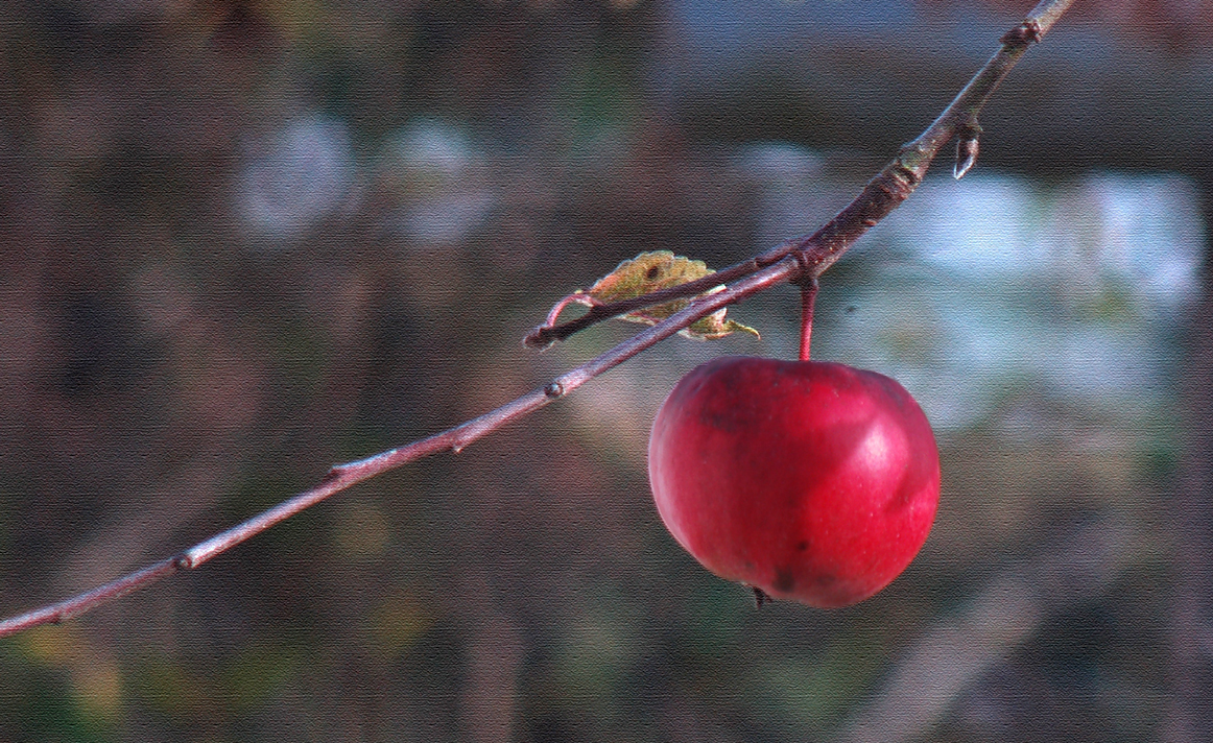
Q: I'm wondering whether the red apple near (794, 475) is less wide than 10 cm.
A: Yes
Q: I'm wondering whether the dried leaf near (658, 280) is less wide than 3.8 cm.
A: Yes
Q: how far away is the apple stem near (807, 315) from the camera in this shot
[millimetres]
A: 293 mm
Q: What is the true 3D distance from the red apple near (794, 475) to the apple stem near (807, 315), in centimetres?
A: 4 cm
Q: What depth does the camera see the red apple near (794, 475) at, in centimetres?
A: 29 cm
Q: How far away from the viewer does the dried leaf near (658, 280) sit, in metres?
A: 0.30 m
